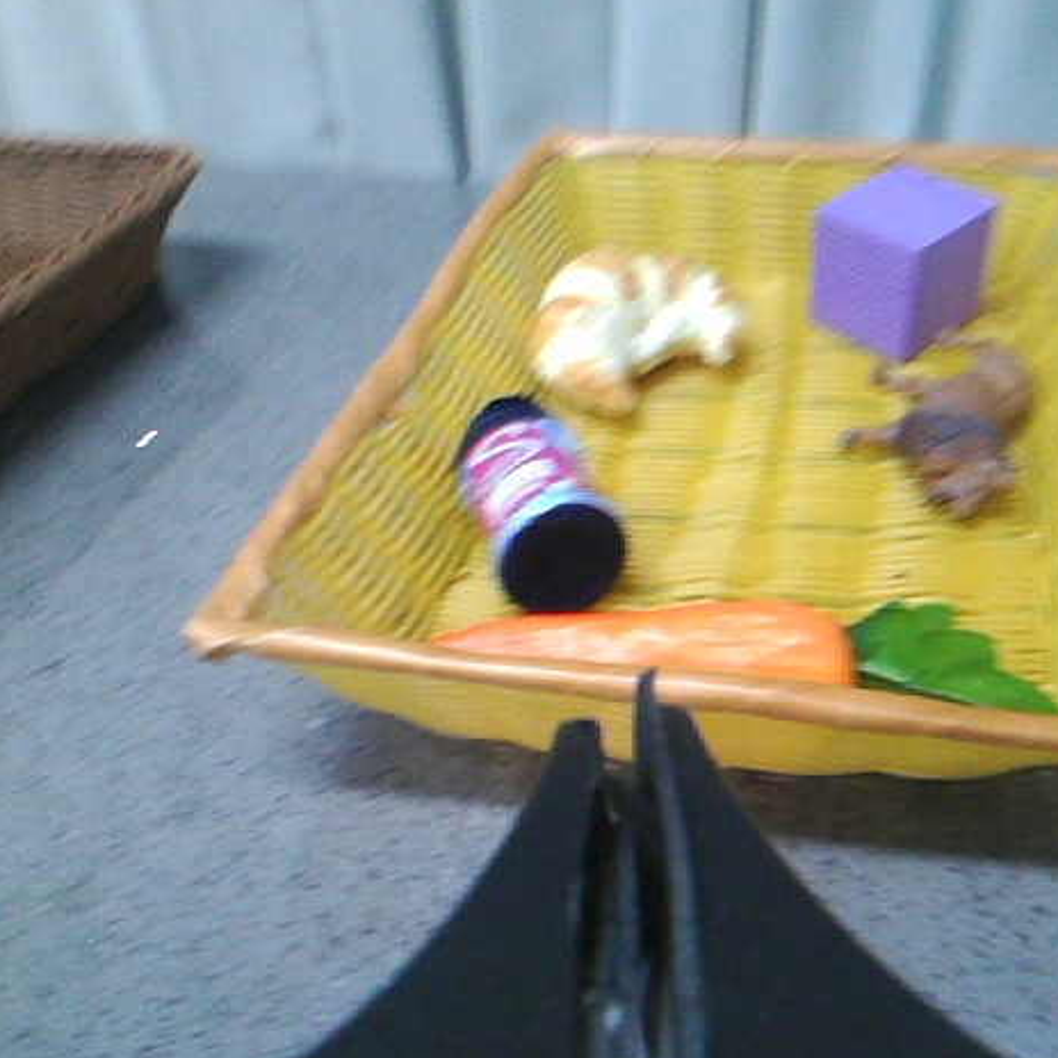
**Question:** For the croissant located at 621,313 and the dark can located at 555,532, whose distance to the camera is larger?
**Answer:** croissant

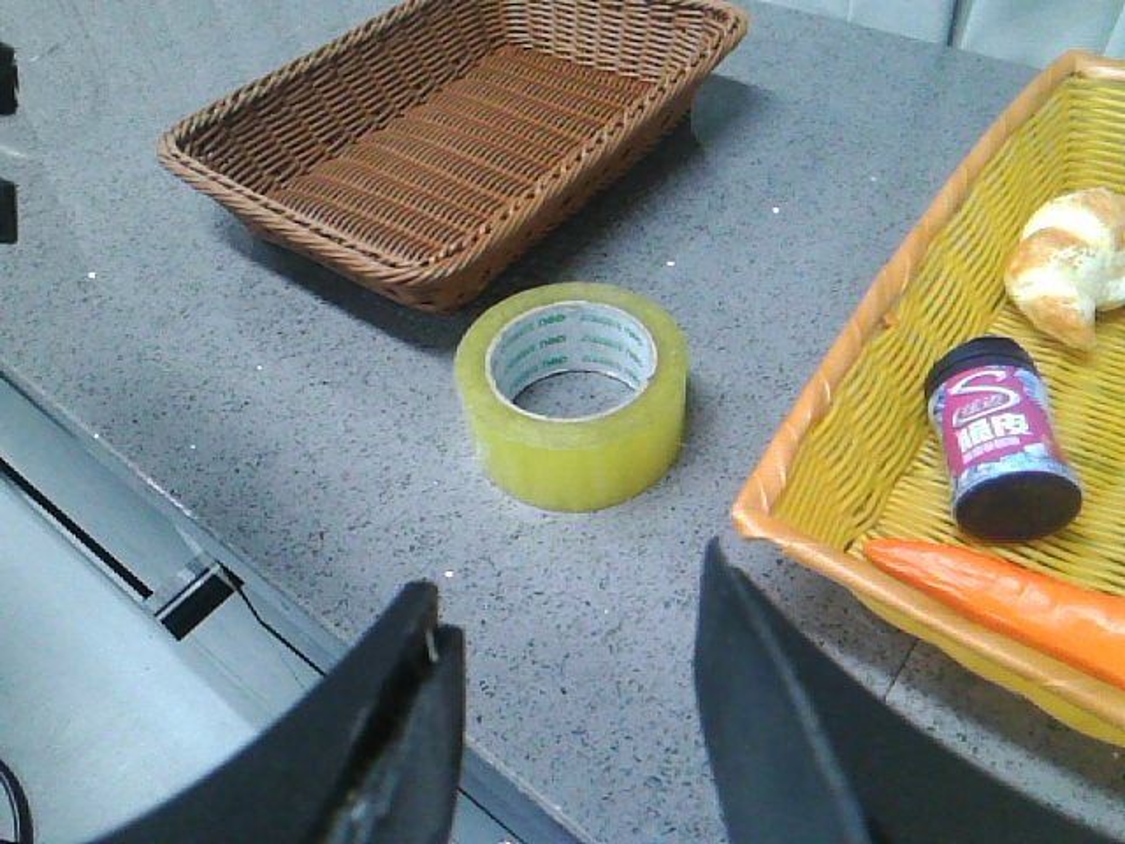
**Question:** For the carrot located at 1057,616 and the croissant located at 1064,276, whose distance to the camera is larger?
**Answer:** croissant

